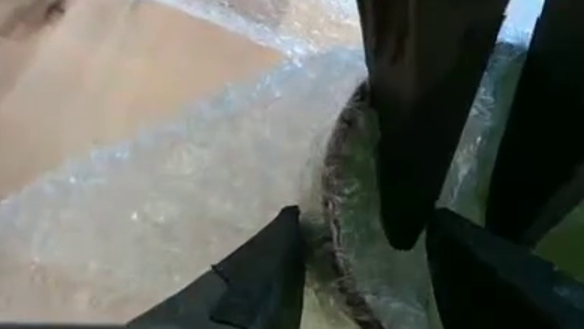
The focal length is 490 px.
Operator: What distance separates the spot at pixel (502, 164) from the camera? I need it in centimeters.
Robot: approx. 10.6 cm
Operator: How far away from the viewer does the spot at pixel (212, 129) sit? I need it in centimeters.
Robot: approx. 19.0 cm
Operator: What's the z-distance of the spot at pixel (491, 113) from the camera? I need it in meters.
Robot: approx. 0.114 m
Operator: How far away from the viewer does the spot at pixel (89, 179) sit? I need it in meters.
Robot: approx. 0.174 m
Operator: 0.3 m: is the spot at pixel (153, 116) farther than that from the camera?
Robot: no
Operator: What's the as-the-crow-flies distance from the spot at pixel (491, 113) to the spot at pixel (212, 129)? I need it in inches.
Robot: approx. 4.3 in
